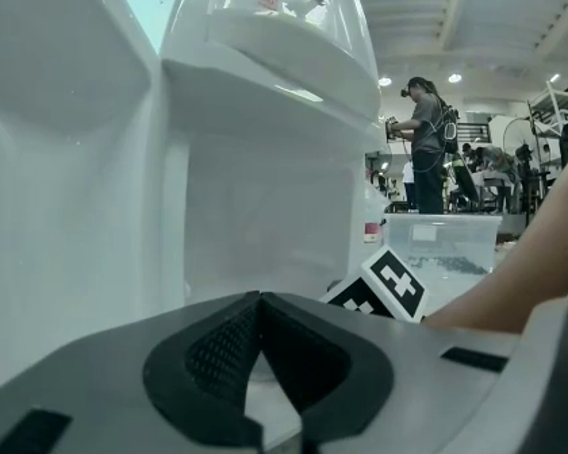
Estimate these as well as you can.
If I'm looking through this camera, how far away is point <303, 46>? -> 12.3cm.
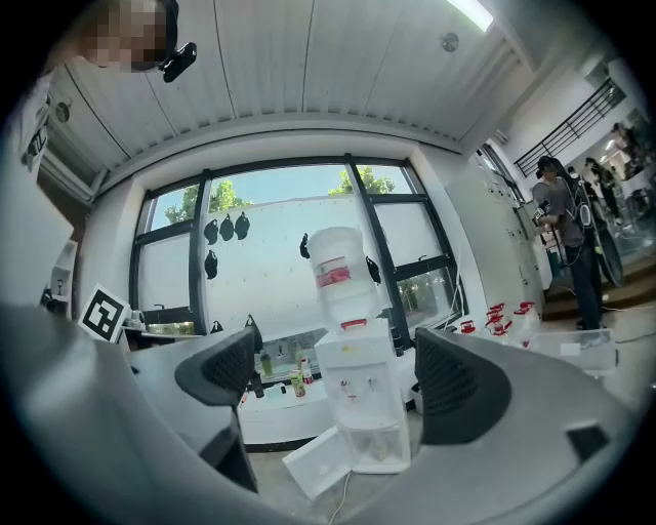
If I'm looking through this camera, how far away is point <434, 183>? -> 158.5cm.
